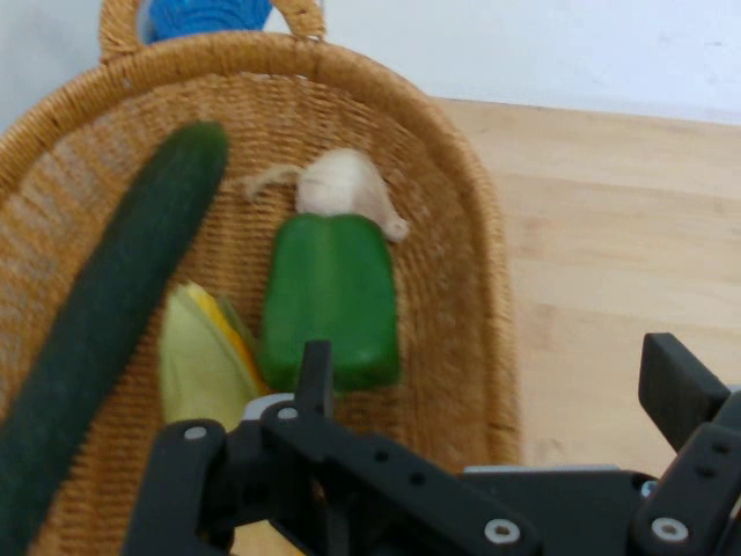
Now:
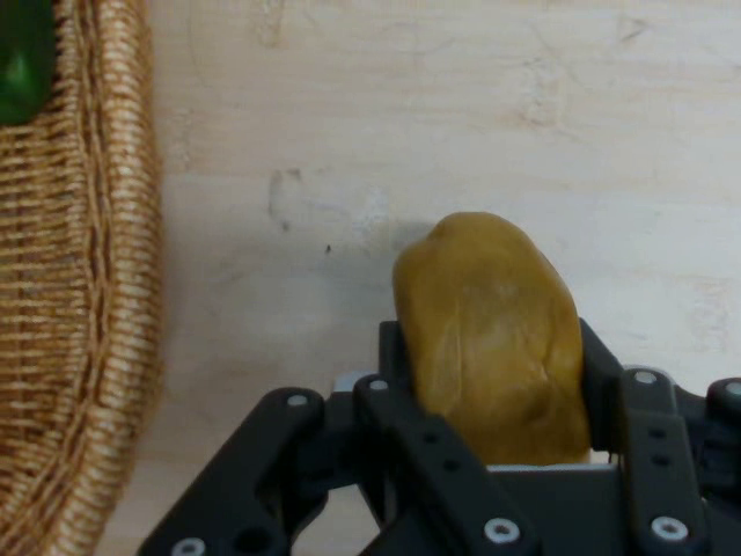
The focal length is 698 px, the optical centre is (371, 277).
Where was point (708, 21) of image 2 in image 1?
out of view
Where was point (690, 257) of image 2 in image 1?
out of view
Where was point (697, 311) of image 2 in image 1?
out of view
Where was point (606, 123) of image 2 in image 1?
out of view
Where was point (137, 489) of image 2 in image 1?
out of view
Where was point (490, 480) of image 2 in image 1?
on the gripper
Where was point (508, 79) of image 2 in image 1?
hidden
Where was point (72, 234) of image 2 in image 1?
hidden
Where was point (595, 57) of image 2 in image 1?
out of view
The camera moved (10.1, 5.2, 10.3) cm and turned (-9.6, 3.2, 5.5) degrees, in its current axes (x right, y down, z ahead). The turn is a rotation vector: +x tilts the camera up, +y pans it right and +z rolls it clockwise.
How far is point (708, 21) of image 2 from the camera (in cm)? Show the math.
Same point in image 1: out of view, so can't triangulate
Depth by eye: about 24.0 cm
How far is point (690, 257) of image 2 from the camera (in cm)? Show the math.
Same point in image 1: out of view, so can't triangulate
Depth by eye: about 22.7 cm
